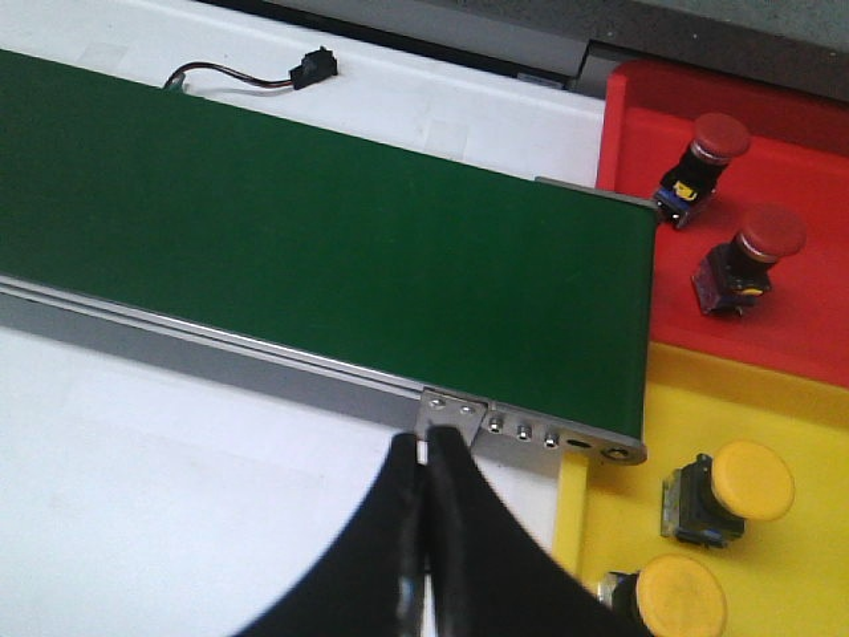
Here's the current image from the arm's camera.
Q: How far apart sideways are the gripper tips and the red button near (720, 133), and in what direction? I need it in inches.
A: right: 7.4
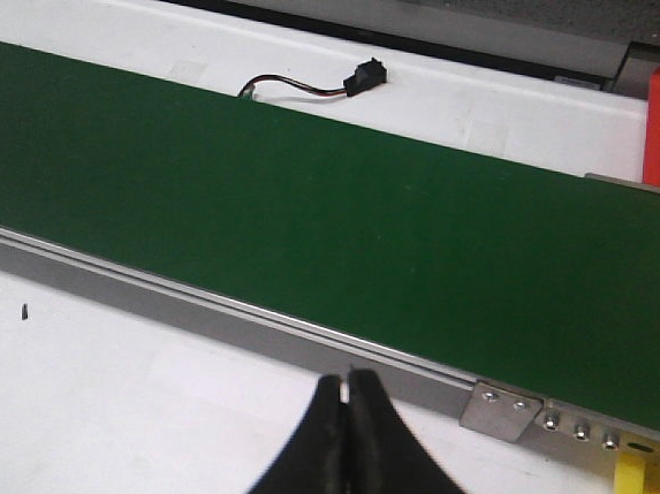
Q: How far apart sideways are the gripper tips and the green conveyor belt near (555, 285), and in what direction? I need it in inches.
A: right: 4.5
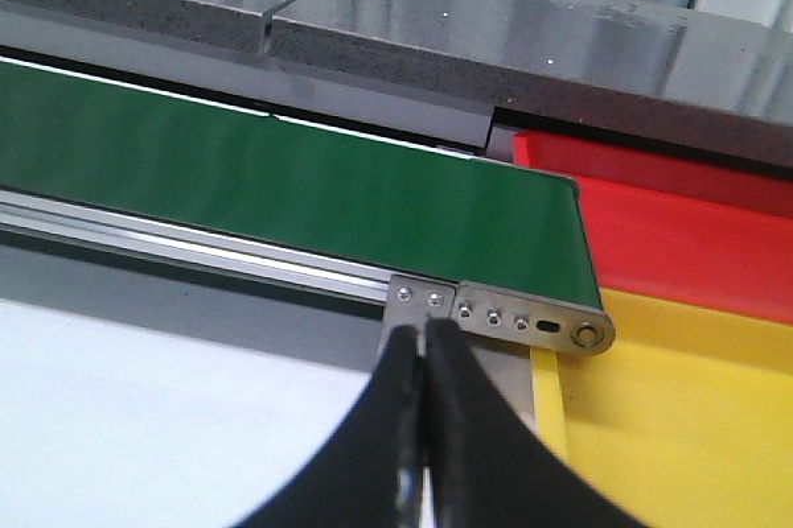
Q: How far apart sideways are the gripper tips and the green conveyor belt near (119, 148), and in what direction? I need it in inches.
A: left: 7.1
